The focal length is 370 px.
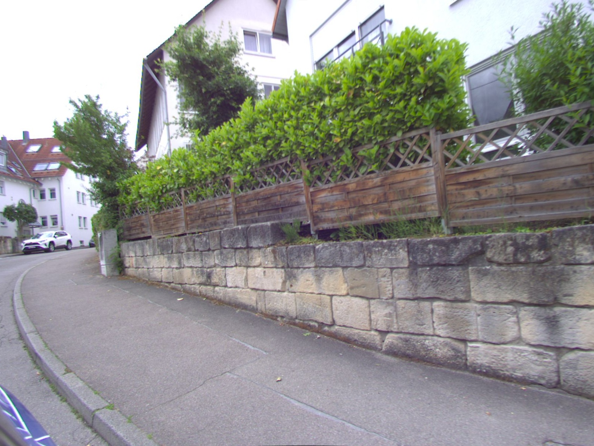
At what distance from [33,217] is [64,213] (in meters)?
5.73

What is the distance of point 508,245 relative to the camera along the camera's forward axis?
2.77 metres

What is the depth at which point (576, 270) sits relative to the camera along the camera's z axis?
98.2 inches

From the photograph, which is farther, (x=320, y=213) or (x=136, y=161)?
(x=136, y=161)

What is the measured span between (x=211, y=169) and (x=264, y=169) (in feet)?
4.27

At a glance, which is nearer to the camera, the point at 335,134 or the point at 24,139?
the point at 335,134

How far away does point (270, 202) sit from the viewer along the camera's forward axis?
539 cm

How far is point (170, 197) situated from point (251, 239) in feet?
11.9

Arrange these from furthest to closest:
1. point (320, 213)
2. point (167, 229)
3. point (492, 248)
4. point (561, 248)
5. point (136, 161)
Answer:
point (136, 161)
point (167, 229)
point (320, 213)
point (492, 248)
point (561, 248)

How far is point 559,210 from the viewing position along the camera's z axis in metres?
2.98

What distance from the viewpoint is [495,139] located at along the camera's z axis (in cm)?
326

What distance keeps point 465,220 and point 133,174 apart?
9114 mm

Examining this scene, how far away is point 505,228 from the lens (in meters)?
3.21

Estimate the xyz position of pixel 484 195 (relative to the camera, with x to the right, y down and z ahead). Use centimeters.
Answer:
(171, -25, 333)

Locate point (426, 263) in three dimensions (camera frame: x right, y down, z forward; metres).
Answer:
(1.13, 0.34, 3.21)

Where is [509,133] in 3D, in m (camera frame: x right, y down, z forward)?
(1.83, -0.74, 3.15)

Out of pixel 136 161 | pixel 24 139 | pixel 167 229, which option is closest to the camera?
pixel 167 229

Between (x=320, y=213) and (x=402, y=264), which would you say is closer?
(x=402, y=264)

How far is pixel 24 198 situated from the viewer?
36.7m

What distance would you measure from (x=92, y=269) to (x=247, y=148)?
805 centimetres

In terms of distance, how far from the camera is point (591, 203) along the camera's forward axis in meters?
2.84

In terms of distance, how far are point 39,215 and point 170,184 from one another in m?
39.1

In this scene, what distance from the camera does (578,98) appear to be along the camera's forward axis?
3.17 m
